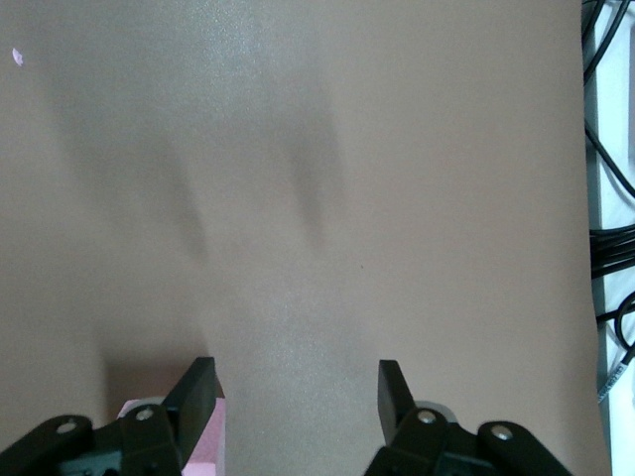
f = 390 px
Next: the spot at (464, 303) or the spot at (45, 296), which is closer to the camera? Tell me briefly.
Should be the spot at (45, 296).
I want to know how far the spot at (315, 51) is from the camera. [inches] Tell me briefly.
The camera is 8.8 inches from the spot at (315, 51).
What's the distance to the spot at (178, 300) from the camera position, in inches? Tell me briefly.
I'd estimate 9.2 inches.
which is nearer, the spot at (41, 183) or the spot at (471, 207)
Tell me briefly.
I'd say the spot at (41, 183).
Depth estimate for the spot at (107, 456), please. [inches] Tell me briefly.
4.0 inches.
